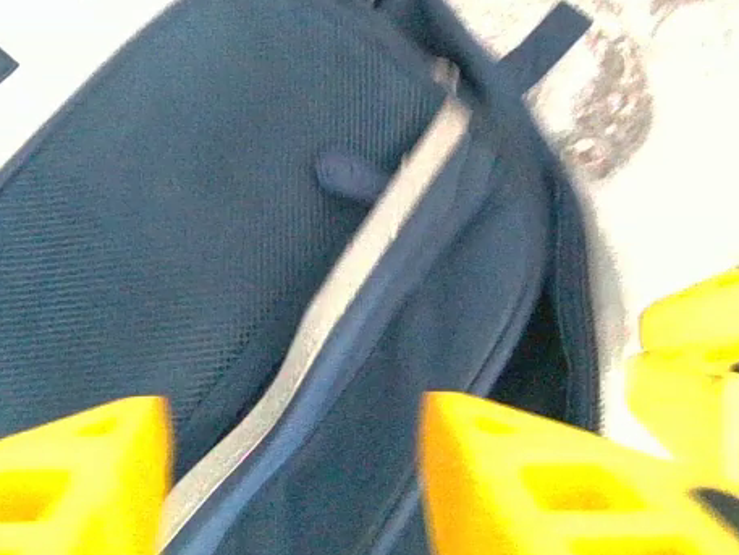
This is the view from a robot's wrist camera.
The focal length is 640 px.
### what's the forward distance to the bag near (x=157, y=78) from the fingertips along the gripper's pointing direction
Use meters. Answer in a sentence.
Along the gripper's pointing direction, the bag near (x=157, y=78) lies ahead of the fingertips by 0.171 m.

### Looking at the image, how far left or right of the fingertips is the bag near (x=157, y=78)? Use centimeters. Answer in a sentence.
The sideways correction needed to align the end effector with the bag near (x=157, y=78) is 5.2 cm left.

